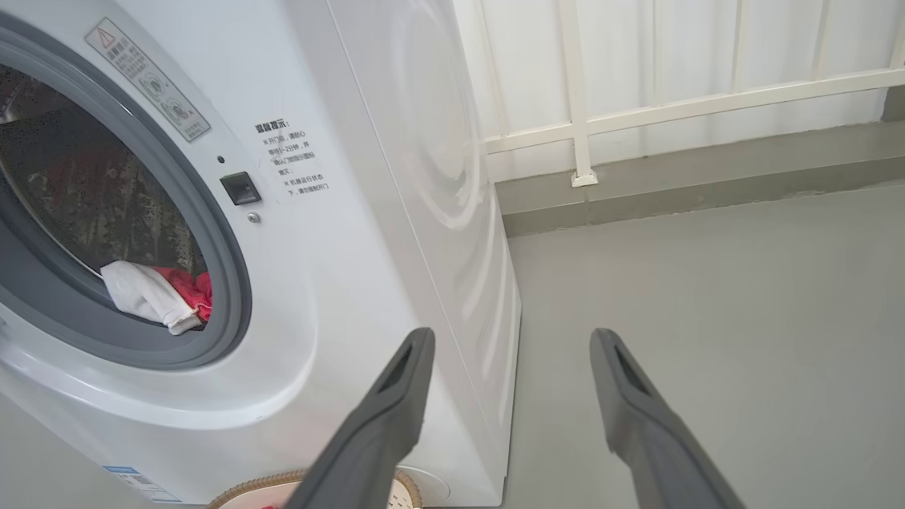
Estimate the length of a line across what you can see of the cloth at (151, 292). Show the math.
True size ≈ 5.6 cm
Edges: (141, 317), (160, 274)
Size in the image = sqrt((160 - 141)^2 + (317 - 274)^2) = 47 px
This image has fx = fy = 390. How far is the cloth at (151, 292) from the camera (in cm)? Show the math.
Depth = focal length * true size / size in the image = 390 * 5.6 / 47 = 46.5 cm
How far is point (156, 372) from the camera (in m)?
0.429
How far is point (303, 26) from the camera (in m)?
0.213
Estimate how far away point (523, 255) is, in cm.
99.6
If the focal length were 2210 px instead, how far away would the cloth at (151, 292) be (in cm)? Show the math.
Depth = focal length * true size / size in the image = 2210 * 5.6 / 47 = 263.3 cm
